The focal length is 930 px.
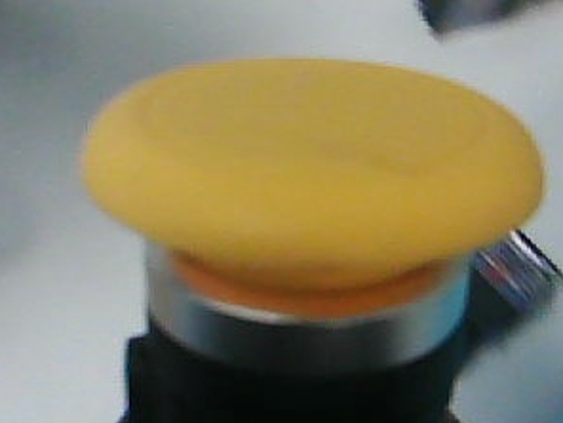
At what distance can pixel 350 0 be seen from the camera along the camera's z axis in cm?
41.5

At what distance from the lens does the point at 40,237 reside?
1.128 feet

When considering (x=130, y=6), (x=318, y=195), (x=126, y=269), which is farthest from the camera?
(x=130, y=6)

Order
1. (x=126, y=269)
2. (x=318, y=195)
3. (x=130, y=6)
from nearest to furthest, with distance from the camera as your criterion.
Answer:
(x=318, y=195) < (x=126, y=269) < (x=130, y=6)

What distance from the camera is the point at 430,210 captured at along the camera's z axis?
2.95 inches

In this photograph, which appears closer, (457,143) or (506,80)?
(457,143)

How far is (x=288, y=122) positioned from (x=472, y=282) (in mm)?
252

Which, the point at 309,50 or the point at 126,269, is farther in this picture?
the point at 309,50

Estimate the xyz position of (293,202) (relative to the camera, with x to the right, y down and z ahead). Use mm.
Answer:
(1, -1, 73)

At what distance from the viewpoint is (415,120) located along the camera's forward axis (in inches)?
3.37

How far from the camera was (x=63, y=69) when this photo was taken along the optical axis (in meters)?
0.378

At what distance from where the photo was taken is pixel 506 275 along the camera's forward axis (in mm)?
329

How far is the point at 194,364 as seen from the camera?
3.16 inches

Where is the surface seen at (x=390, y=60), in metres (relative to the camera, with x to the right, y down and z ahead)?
(0.047, -0.065, 0.404)

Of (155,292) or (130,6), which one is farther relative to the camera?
(130,6)

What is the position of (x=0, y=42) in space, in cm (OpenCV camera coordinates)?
(-11.2, -6.7, 38.0)

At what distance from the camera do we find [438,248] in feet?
0.248

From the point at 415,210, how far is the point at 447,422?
0.041 metres

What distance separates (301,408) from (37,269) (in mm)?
274

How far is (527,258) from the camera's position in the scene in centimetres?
33.5

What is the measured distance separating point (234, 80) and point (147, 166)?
1.9 centimetres

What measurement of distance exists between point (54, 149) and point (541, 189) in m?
0.299

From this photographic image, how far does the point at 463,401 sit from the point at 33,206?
173 mm
